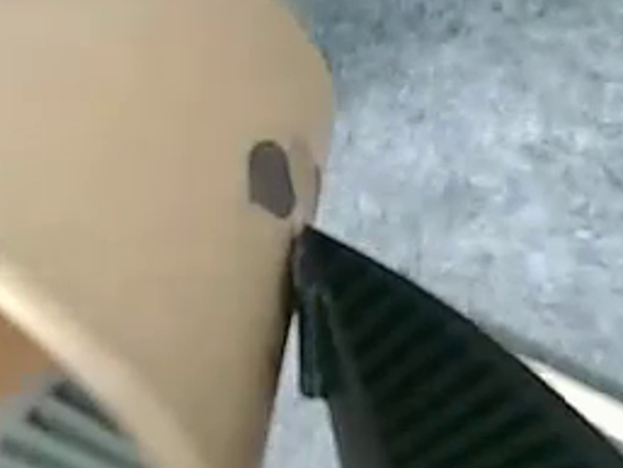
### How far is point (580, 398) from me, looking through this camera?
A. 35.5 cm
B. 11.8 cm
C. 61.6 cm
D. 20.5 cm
D

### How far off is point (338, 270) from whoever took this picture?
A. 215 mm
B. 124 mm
B

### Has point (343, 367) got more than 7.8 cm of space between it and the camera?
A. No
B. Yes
B

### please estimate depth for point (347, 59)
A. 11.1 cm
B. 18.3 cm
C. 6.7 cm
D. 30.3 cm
B

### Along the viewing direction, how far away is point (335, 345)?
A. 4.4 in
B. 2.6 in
A

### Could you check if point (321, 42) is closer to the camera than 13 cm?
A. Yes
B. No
B

